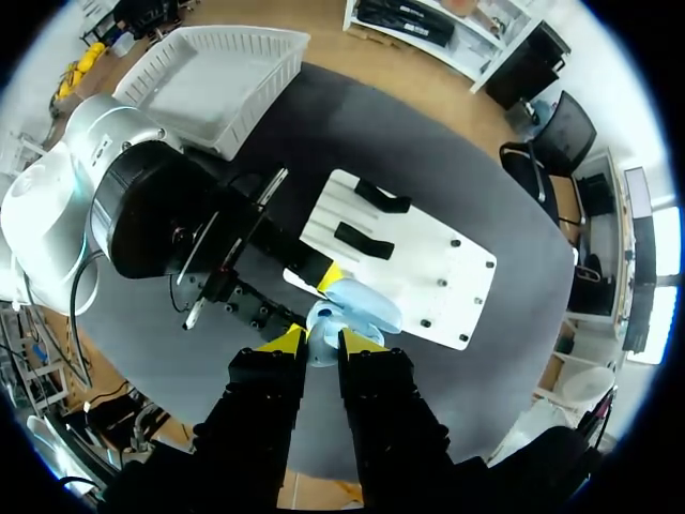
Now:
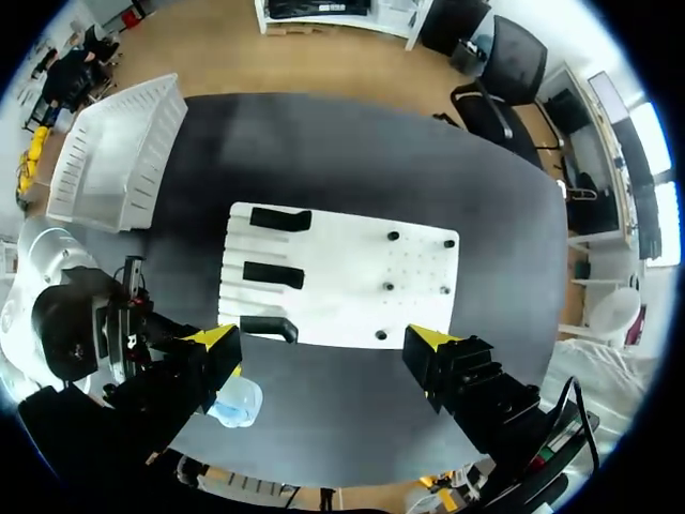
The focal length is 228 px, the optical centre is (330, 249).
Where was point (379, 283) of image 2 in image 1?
[437, 278]
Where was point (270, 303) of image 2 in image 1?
[344, 268]
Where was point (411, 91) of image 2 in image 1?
[464, 131]
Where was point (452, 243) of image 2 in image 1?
[491, 265]
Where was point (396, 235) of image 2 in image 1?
[458, 243]
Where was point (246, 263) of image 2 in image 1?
[341, 224]
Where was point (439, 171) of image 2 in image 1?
[494, 206]
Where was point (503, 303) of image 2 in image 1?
[513, 330]
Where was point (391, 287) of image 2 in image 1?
[444, 284]
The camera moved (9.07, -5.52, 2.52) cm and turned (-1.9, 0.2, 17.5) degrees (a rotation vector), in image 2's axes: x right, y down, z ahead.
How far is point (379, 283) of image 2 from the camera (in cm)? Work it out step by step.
Match in image 1: (437, 278)
Lens distortion: too large to triangulate
Depth by eye ~ 26.2 cm
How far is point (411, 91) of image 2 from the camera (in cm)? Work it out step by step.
Match in image 1: (464, 131)
Lens distortion: too large to triangulate
Depth by eye ~ 111.1 cm
